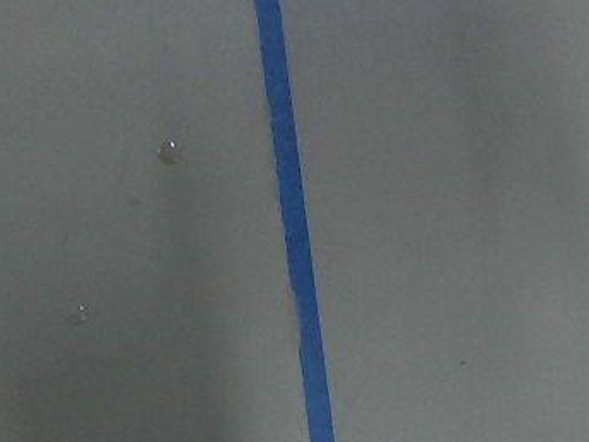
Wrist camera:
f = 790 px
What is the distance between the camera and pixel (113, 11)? 0.326 metres.
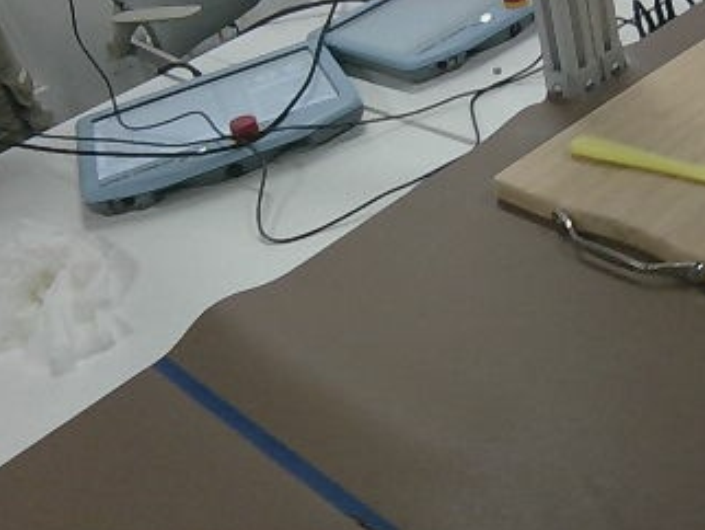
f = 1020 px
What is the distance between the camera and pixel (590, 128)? 0.650 metres.
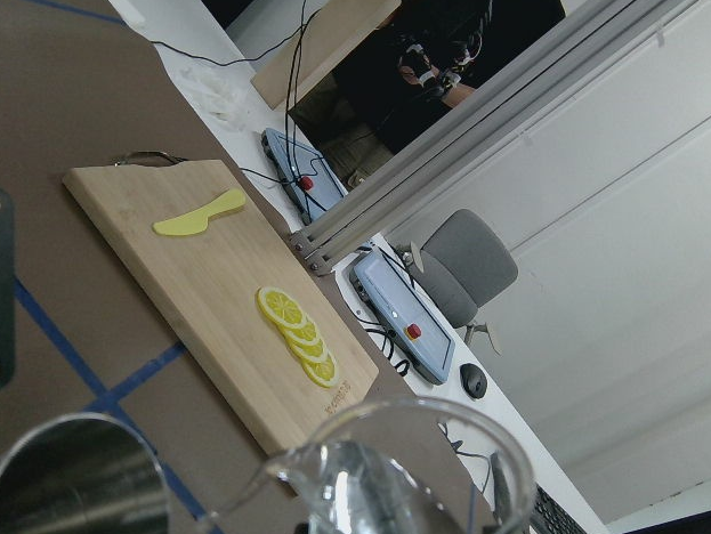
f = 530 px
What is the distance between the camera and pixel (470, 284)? 2.277 metres.
